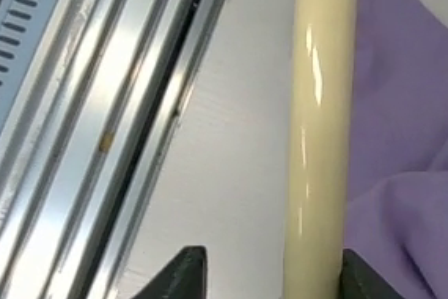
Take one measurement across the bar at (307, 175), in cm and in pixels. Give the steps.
Real size ≈ 1.2 cm
Opposite edges: (287, 174), (345, 177)
Size in the image = √((345 − 287)² + (177 − 174)²) = 58 px
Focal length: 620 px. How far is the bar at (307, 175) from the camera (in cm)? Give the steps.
Depth = focal length × real size ÷ size in the image = 620 × 1.2 ÷ 58 = 12.8 cm
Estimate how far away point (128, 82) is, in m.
0.45
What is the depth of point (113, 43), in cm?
45.1
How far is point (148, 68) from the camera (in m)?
0.45
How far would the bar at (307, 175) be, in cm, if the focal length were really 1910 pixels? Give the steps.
Depth = focal length × real size ÷ size in the image = 1910 × 1.2 ÷ 58 = 39.5 cm
